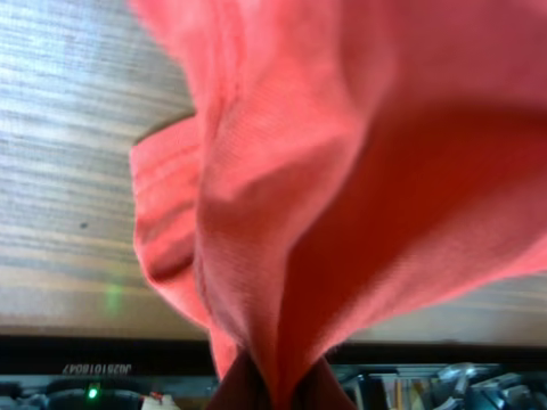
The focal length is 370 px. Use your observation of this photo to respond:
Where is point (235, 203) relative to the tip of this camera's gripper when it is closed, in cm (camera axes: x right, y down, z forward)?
(-1.5, -3.5, 2.9)

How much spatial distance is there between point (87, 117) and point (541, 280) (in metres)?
0.30

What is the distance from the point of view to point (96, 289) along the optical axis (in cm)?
21.8

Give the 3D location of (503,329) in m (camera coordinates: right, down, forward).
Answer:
(0.218, 0.119, 0.342)

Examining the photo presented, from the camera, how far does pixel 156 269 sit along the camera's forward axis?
162mm

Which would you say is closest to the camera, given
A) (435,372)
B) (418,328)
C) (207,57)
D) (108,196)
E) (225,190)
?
(207,57)

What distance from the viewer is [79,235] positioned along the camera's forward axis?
173 millimetres

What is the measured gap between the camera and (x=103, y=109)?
0.12m

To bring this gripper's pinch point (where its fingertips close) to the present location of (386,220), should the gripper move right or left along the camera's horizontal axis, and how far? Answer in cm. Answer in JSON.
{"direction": "right", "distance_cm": 4.2}

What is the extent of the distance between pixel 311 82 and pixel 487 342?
384 mm

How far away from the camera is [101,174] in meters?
0.14

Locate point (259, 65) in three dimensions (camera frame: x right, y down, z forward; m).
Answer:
(-0.004, -0.039, 0.103)

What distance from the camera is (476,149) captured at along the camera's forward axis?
0.438ft

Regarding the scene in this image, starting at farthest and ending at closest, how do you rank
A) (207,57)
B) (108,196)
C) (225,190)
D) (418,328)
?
(418,328) > (108,196) > (225,190) > (207,57)

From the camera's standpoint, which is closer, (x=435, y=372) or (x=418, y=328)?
(x=418, y=328)

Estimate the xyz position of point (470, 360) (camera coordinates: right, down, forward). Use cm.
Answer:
(20.1, 15.9, 36.8)

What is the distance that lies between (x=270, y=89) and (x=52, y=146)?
0.08m

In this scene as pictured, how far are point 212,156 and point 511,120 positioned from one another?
0.10 m

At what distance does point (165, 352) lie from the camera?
292 millimetres

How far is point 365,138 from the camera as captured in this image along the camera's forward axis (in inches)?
4.83

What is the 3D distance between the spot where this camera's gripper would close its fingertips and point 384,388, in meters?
0.32

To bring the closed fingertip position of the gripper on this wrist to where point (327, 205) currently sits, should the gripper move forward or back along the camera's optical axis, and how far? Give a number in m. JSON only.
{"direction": "forward", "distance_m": 0.036}

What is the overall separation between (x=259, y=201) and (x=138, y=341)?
0.22 meters

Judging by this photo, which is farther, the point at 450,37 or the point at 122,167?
the point at 122,167

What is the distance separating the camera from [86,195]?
0.15 m

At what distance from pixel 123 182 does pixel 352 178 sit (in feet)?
0.29

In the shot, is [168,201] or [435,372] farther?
[435,372]
